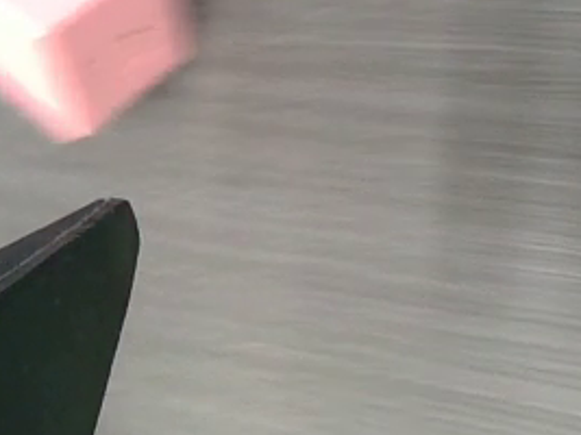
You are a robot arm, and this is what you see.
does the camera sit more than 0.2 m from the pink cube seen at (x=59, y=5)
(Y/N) Y
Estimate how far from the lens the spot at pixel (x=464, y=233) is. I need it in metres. Depth: 0.296 m.
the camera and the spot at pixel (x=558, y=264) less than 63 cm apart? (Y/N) Y
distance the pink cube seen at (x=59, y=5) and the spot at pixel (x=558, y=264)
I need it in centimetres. approx 18.3 cm
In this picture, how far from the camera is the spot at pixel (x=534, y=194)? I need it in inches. About 11.2 in.
